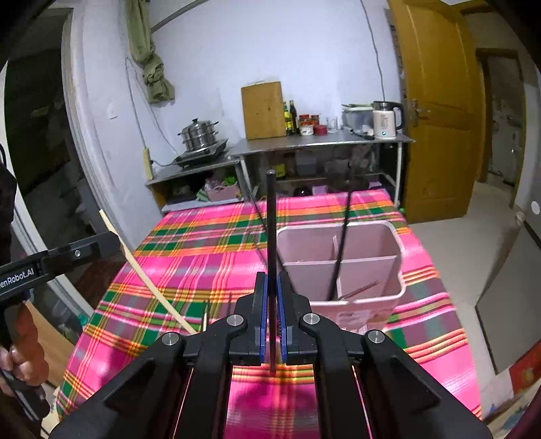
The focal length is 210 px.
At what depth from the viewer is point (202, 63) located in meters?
1.275

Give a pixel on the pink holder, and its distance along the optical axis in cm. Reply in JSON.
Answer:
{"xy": [345, 267], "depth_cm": 22.6}

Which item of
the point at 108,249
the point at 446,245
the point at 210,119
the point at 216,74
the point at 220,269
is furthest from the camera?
the point at 210,119

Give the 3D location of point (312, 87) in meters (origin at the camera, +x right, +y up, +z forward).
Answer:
(0.321, 1.004, 1.336)

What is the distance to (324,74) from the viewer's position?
1.266 metres

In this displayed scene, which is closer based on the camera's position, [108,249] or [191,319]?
[108,249]

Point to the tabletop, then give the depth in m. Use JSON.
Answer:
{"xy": [203, 243], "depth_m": 0.515}

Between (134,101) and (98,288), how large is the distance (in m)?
1.699

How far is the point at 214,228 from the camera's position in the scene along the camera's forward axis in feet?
1.882

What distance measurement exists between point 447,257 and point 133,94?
258.2cm

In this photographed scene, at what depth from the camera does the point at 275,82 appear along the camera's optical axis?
1305 millimetres

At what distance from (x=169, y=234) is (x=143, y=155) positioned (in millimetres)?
1048

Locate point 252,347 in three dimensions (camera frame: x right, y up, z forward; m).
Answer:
(-0.006, -0.046, 0.066)

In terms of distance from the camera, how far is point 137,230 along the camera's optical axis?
1.283 meters

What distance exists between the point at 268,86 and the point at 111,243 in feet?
5.180

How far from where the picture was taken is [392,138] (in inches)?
41.32

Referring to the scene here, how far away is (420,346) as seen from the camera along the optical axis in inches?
7.72

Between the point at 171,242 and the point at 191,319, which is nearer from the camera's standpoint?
the point at 191,319

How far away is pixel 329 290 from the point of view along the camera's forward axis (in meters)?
0.248

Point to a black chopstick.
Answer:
[271, 236]
